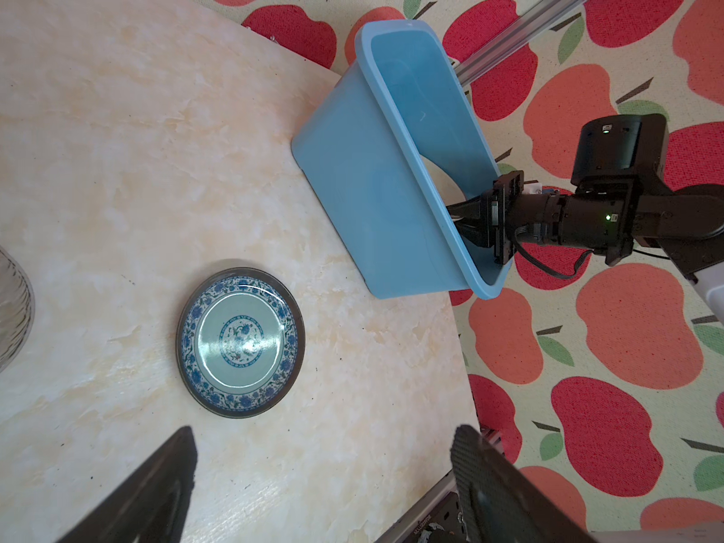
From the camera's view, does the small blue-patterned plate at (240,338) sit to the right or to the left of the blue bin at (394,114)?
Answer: Left
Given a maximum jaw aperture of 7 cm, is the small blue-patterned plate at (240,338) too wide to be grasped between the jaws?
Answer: Yes
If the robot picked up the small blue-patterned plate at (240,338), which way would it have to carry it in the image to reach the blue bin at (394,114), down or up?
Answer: Up
